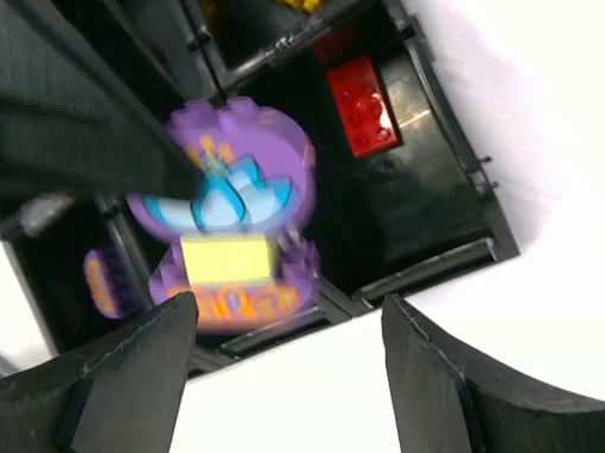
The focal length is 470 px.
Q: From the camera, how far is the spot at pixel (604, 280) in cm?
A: 30.4 cm
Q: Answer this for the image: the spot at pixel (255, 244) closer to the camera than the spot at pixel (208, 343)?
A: yes
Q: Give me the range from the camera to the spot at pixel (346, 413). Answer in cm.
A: 37.9 cm
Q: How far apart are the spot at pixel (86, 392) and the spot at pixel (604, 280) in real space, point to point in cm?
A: 32.7 cm
